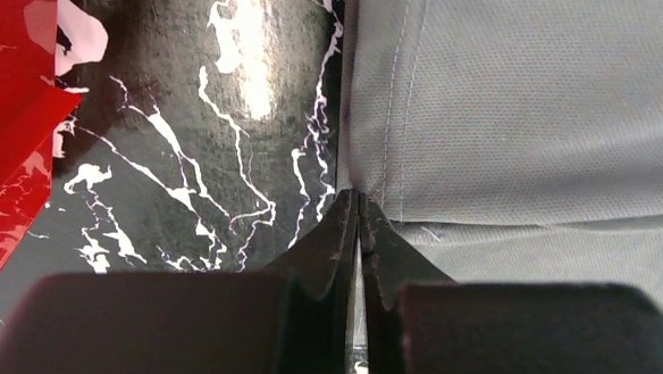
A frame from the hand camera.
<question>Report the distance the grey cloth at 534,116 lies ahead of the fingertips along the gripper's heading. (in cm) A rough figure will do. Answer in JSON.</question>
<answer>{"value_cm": 2}</answer>
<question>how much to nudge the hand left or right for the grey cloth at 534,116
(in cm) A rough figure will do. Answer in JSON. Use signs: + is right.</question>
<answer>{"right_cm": 6}</answer>
